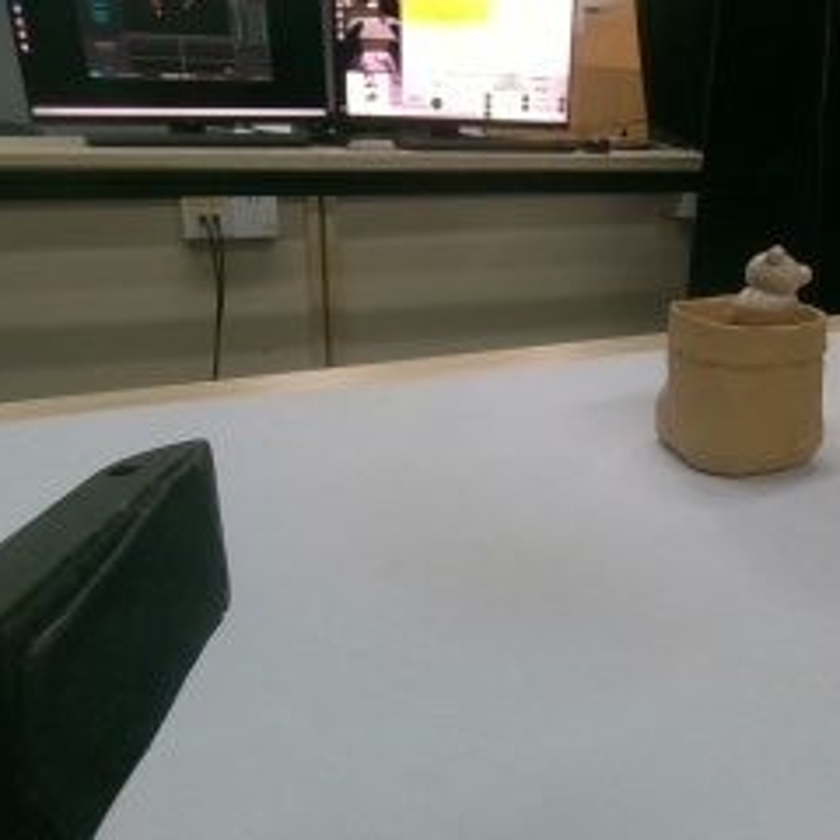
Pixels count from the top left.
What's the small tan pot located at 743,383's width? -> Somewhere near 7.6 cm.
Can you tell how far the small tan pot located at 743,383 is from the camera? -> 36.7 cm, roughly.
